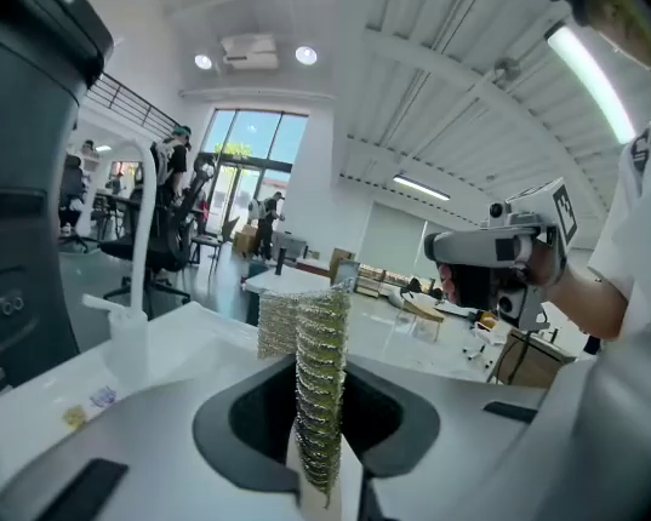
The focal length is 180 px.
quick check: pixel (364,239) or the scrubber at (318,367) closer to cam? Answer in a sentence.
For pixel (364,239) versus the scrubber at (318,367), closer to the camera is the scrubber at (318,367).
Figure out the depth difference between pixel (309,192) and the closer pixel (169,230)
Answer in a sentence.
The depth of pixel (309,192) minus the depth of pixel (169,230) comes out to 361 cm.
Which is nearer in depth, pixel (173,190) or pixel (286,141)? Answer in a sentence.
Of pixel (173,190) and pixel (286,141), the shallower in depth is pixel (173,190).
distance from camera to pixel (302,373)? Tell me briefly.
Pixel (302,373) appears at a camera distance of 8 cm.
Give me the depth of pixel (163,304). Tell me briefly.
The camera sees pixel (163,304) at a depth of 106 cm.
